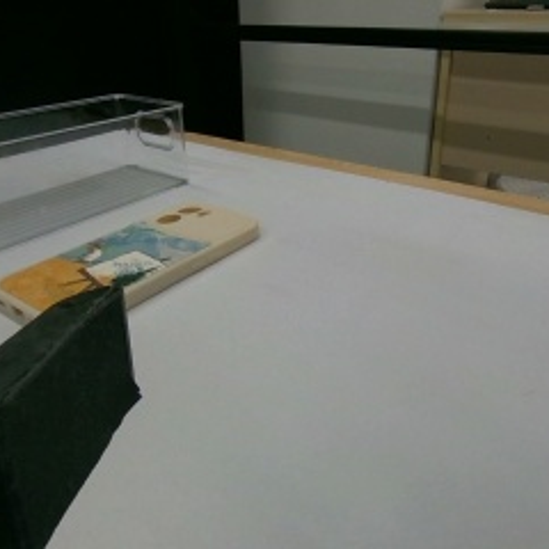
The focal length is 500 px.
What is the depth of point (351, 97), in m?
1.600
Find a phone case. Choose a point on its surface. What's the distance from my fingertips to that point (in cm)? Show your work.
Where the fingertips would meet: pixel (347, 303), depth ≈ 11.2 cm
Phone case: pixel (161, 248), depth ≈ 32.9 cm
Ahead = object depth − fingertip depth = 32.9 − 11.2 = 21.7 cm
Right of the fingertips ≈ -10.6 cm
Down from the fingertips ≈ -2.4 cm
Distance = √(ahead² + right² + down²) = √(21.7² + (-10.6)² + (-2.4)²) = 24.3 cm
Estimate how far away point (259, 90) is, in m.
1.789
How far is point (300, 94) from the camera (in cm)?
169.9
